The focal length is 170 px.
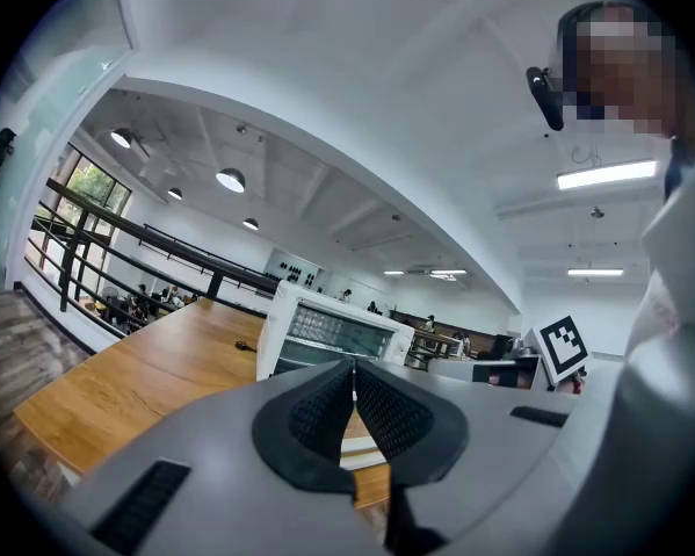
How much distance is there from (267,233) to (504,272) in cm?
622.8

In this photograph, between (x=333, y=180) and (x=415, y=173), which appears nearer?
(x=415, y=173)

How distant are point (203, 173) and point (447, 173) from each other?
5.700 metres

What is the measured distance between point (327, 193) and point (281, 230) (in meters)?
2.139

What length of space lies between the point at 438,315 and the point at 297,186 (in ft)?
18.048

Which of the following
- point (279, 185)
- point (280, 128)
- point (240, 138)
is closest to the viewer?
point (280, 128)

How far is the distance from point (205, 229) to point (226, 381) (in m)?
5.975

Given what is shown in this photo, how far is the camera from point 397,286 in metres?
5.635

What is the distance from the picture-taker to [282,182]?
3.998m

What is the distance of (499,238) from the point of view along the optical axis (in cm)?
273.7

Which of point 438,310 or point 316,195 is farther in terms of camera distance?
point 438,310

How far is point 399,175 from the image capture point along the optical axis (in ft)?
5.081

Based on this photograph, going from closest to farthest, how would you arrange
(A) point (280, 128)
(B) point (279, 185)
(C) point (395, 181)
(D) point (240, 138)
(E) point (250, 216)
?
(A) point (280, 128), (C) point (395, 181), (D) point (240, 138), (B) point (279, 185), (E) point (250, 216)

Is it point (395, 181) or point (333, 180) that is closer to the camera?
point (395, 181)

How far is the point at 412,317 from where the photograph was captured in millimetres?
5309

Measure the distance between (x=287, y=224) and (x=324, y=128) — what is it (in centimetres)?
447.6

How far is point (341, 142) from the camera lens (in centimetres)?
126.6

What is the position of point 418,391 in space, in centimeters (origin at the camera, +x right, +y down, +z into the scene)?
(3.1, 5.0, 6.5)

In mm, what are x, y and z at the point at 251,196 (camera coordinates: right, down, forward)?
(-2930, -2457, 4668)

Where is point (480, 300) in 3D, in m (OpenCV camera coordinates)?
(4.028, 0.680, 4.501)

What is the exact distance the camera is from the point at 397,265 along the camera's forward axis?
18.478ft

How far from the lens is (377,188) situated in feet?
5.103

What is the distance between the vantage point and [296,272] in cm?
577.0
